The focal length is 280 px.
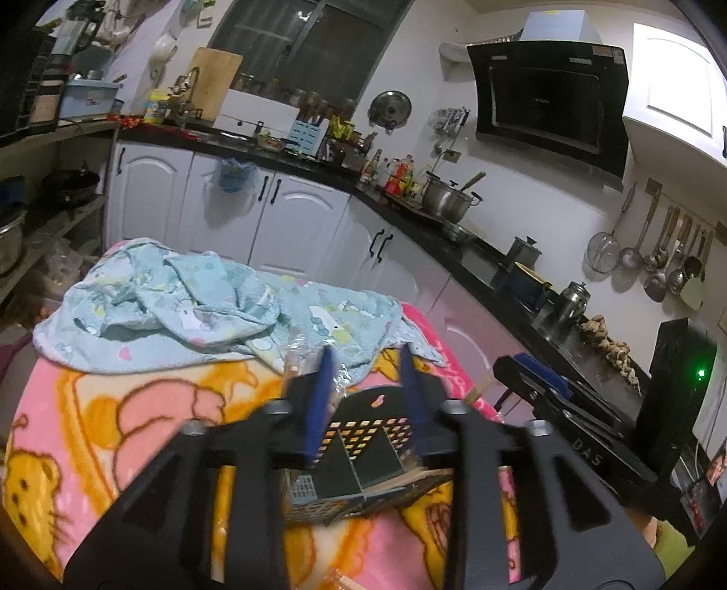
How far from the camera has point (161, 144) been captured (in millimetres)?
879

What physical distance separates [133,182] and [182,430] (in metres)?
1.42

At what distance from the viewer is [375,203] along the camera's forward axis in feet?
3.90

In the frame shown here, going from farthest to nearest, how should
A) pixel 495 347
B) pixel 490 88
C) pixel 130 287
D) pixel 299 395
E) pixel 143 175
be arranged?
1. pixel 490 88
2. pixel 143 175
3. pixel 495 347
4. pixel 130 287
5. pixel 299 395

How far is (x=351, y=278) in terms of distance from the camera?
4.232 ft

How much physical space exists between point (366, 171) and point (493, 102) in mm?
938

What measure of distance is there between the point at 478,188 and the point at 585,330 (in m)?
0.99

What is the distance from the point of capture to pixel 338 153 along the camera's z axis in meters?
1.66

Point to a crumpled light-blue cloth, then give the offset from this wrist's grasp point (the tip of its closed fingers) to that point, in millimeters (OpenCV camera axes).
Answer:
(191,309), offset (-268, -3, 246)

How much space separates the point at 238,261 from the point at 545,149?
1.61 metres

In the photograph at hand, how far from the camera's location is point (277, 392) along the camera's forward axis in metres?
0.36

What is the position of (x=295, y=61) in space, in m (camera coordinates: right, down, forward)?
(-0.453, -1.531, 1.375)

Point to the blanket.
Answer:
(113, 430)

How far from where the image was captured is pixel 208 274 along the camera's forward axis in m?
0.44

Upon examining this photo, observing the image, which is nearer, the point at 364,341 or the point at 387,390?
the point at 387,390

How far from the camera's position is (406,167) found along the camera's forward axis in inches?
62.11

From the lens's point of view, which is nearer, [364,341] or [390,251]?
[364,341]

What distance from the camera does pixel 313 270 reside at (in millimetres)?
1573

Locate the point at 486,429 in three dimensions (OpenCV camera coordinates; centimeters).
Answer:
(3.6, 4.2, 7.0)
